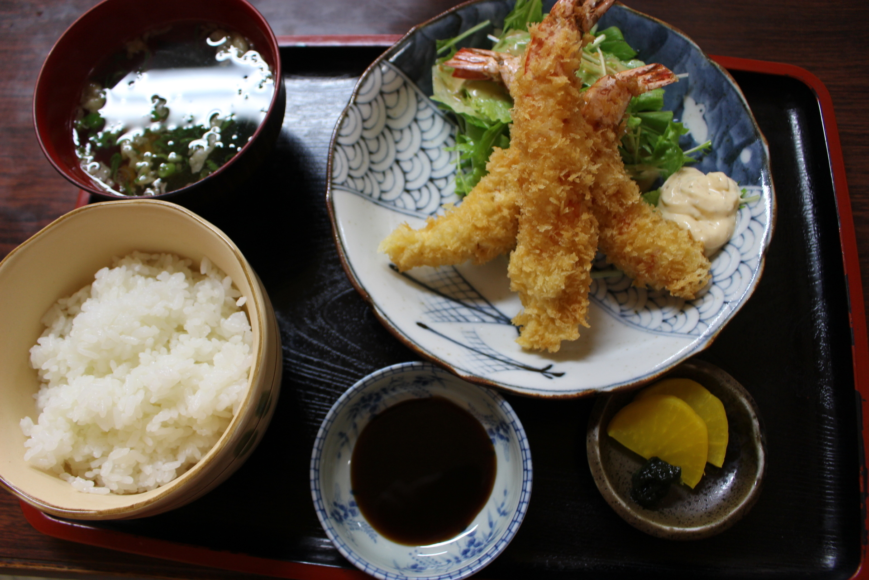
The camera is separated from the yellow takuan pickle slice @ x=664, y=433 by 0.290 metres.
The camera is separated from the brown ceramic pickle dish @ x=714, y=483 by 0.296 metres.
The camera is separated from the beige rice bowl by 0.263 metres.
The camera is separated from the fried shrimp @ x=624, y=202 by 0.309 metres.
